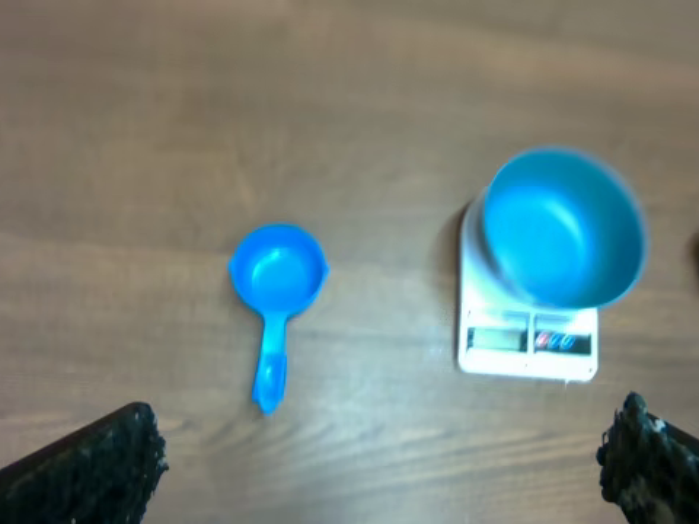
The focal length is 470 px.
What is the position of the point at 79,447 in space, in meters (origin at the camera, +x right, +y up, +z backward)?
(-0.042, -0.029, -0.077)

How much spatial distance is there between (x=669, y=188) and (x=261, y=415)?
576 millimetres

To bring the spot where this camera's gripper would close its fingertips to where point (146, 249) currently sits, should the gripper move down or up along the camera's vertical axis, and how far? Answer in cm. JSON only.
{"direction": "up", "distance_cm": 4.7}

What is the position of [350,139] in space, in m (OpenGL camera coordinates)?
(0.002, 0.146, -0.565)

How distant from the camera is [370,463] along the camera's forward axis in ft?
1.483

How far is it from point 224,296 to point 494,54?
0.475 metres

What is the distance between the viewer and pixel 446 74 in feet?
2.003

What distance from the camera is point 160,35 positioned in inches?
23.06

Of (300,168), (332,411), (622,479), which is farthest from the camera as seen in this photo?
(300,168)

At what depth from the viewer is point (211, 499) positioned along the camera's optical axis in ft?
1.421

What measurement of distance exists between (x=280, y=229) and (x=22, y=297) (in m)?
0.252

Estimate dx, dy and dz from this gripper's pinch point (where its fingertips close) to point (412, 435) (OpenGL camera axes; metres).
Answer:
(0.055, -0.138, -0.368)

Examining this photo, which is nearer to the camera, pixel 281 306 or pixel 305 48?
pixel 281 306

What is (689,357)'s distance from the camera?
51.4 cm

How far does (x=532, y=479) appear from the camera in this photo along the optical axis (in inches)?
18.03

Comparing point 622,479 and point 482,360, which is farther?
point 482,360

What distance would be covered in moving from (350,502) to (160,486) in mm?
170

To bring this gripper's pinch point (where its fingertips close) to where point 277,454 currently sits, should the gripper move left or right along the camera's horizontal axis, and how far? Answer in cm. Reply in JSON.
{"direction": "left", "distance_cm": 7.4}

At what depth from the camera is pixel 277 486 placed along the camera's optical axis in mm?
440

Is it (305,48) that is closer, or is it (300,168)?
(300,168)

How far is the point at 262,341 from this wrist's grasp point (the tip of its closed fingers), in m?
0.398

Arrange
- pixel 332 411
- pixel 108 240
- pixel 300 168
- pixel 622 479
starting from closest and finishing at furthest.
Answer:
pixel 622 479, pixel 332 411, pixel 108 240, pixel 300 168

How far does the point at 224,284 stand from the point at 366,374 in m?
0.170

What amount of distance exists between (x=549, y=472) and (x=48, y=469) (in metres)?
0.498

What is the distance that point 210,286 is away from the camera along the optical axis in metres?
0.494

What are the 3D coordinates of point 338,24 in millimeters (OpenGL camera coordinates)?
(-13, 312, -621)

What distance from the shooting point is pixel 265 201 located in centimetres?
52.8
